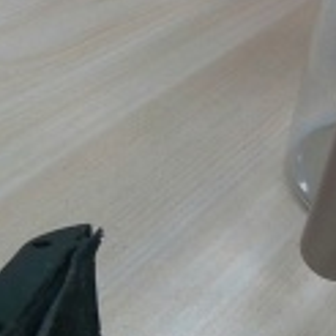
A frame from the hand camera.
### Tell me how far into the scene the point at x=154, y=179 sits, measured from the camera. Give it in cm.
20.9 centimetres

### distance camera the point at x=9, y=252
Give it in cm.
18.5 centimetres

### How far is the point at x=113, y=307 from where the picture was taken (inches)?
6.8 inches

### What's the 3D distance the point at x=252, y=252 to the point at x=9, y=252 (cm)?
7.5 centimetres

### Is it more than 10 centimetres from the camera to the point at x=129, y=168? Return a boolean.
true

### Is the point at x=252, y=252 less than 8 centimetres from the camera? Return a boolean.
false

